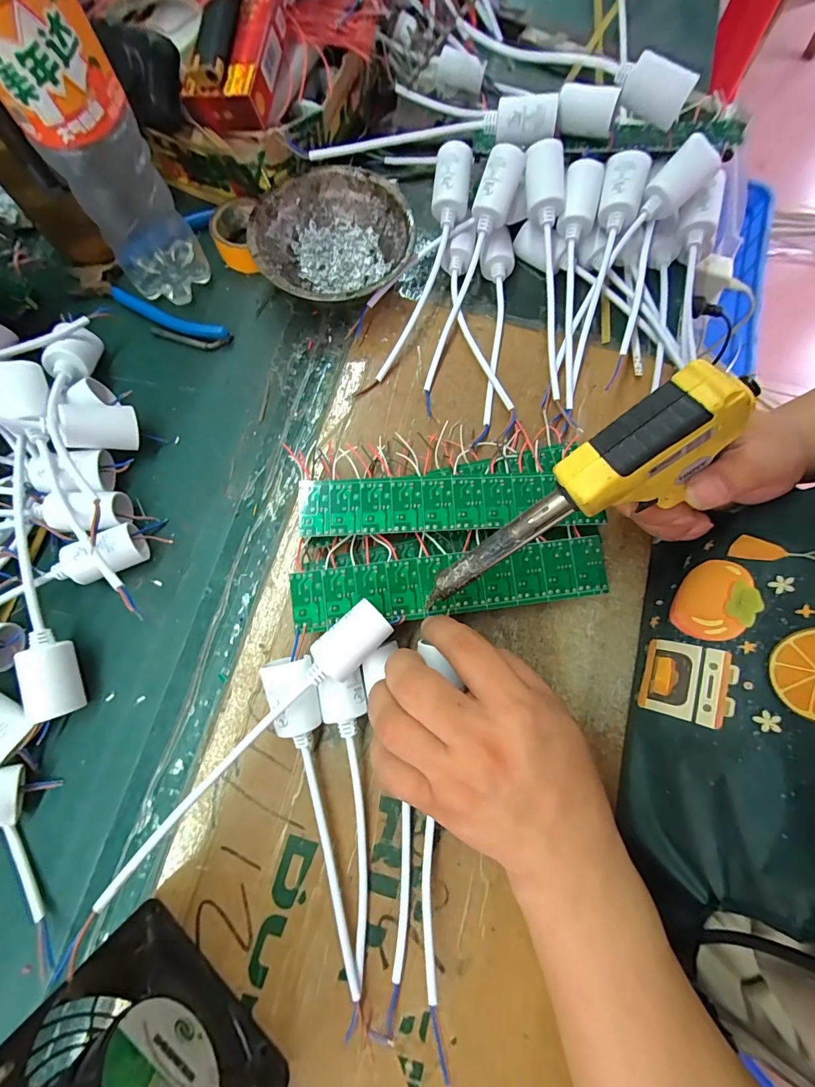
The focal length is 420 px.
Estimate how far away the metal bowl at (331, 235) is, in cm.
34.7
